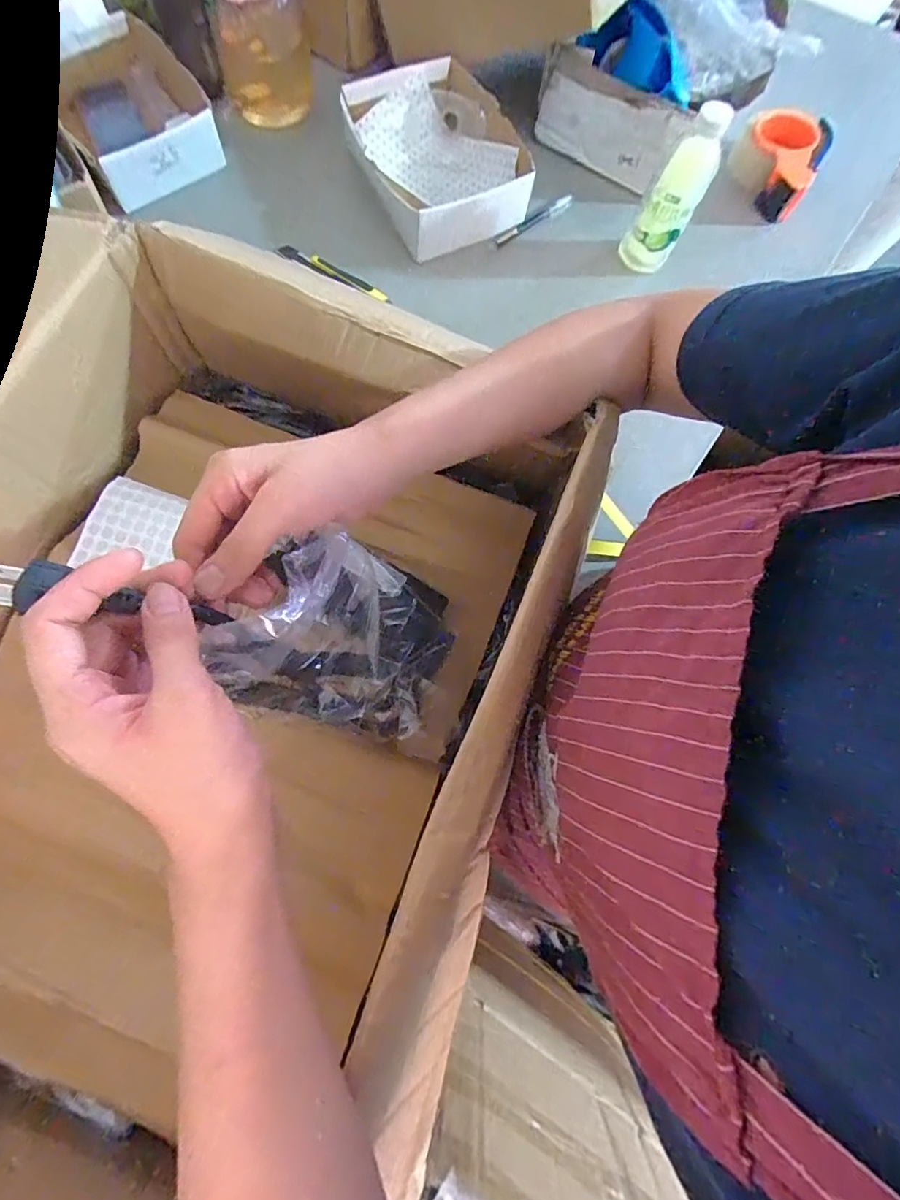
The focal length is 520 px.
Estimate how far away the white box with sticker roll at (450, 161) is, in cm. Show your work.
Edges: (391, 69), (491, 241)
Actual size ≈ 25.7 cm
Size in pixels = sqrt((491 - 391)^2 + (241 - 69)^2) = 199 px
Distance from the camera = focal length * actual size / size in pixels = 520 * 25.7 / 199 = 67.2 cm
